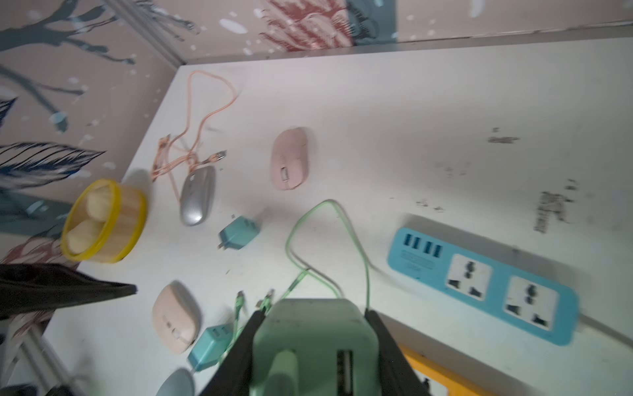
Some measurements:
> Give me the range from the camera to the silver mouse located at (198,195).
423 mm.
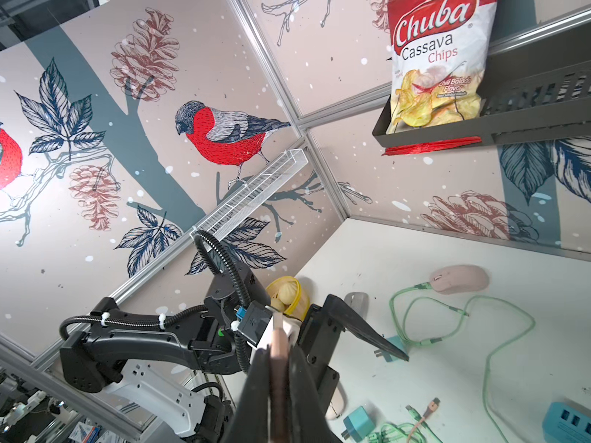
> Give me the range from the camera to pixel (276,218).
948 mm.
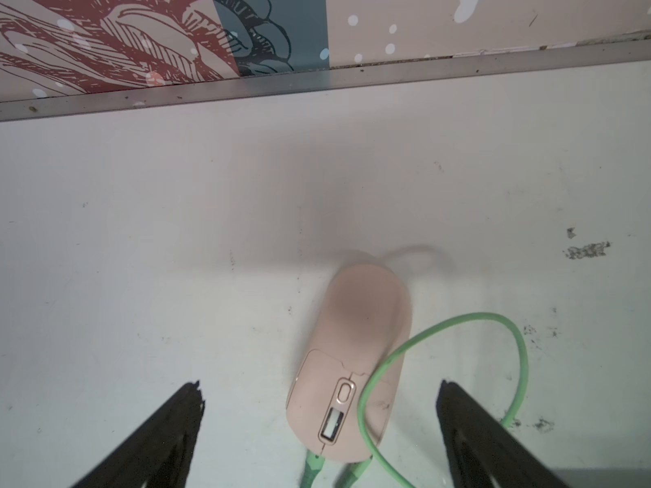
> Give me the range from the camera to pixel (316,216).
209 mm.
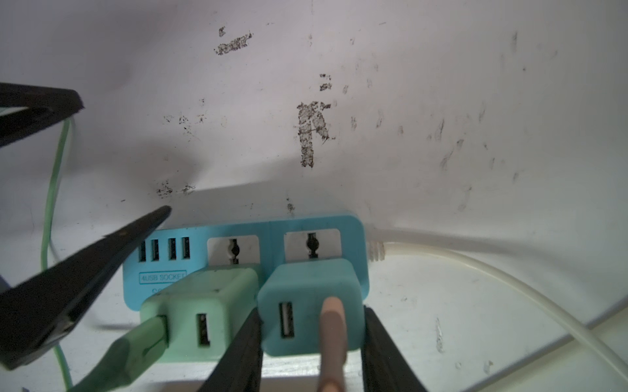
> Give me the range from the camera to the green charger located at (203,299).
96 mm.
